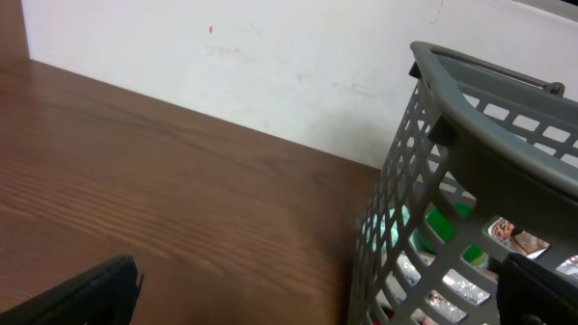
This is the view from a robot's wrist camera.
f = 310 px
Q: What distance separates the spot at pixel (328, 48) from the spot at pixel (341, 277)?
Options: 37.7 cm | 81.7 cm
A: 37.7 cm
Q: the spot at pixel (27, 104) or the spot at pixel (341, 277) nearer to camera
Options: the spot at pixel (27, 104) | the spot at pixel (341, 277)
A: the spot at pixel (341, 277)
Q: how far away is the spot at pixel (550, 74) from the camera in this shot
Options: 27.6 cm | 99.2 cm | 52.4 cm
A: 52.4 cm
Q: Find which of the spot at pixel (280, 83) and the spot at pixel (68, 197) lies farther from the camera.
Options: the spot at pixel (280, 83) | the spot at pixel (68, 197)
A: the spot at pixel (280, 83)
Q: Which one is closer to the lens, the spot at pixel (547, 202) or the spot at pixel (328, 48), in this image?
Options: the spot at pixel (328, 48) | the spot at pixel (547, 202)
A: the spot at pixel (547, 202)
